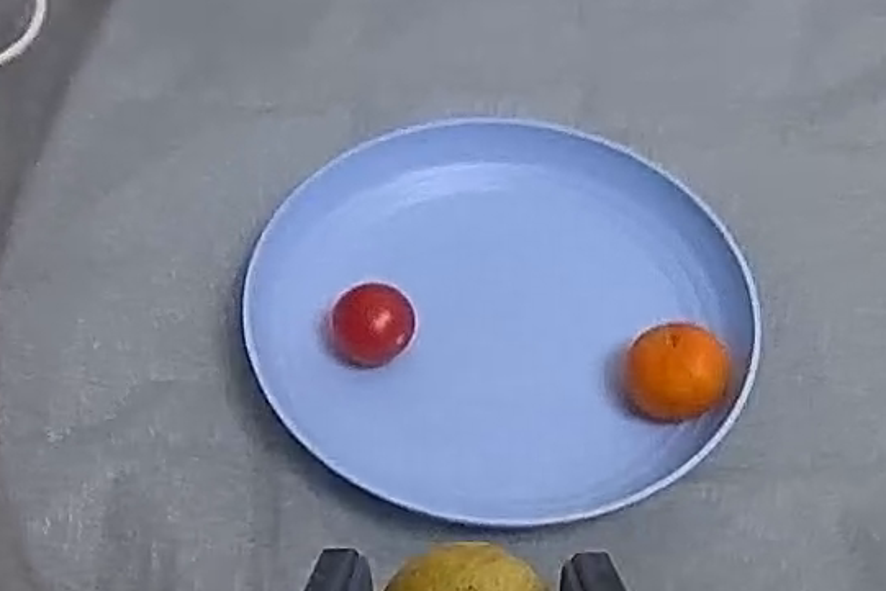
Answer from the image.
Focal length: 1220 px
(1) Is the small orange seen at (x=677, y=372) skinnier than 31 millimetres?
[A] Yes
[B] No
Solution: B
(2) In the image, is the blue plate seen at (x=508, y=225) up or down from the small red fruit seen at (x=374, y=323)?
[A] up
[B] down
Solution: A
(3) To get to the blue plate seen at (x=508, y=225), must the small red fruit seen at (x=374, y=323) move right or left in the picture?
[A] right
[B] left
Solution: A
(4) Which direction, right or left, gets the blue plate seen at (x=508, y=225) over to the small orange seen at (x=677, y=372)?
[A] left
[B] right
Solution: B
